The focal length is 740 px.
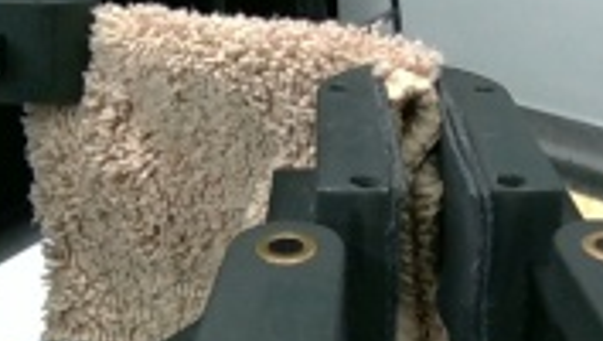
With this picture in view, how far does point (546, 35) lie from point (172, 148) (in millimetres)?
1513

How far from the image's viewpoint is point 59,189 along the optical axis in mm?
181

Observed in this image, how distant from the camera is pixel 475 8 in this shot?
1.635 metres

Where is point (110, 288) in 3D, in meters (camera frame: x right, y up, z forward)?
(-0.045, -0.028, 0.185)

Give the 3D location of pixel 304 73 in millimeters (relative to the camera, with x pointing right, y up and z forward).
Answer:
(1, 17, 131)

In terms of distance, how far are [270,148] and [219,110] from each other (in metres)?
0.016

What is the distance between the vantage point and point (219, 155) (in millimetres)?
159

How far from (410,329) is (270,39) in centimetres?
6.7

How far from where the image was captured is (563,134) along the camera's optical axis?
5.369 ft

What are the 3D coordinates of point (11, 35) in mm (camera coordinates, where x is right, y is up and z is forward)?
(-62, 29, 161)

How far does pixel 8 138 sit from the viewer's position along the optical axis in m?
1.660

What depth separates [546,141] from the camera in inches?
66.03

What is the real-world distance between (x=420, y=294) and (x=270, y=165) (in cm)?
5.7

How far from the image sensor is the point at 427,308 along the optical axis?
0.097m

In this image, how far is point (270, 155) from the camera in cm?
14.7

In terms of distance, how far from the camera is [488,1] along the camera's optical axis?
160.1 cm
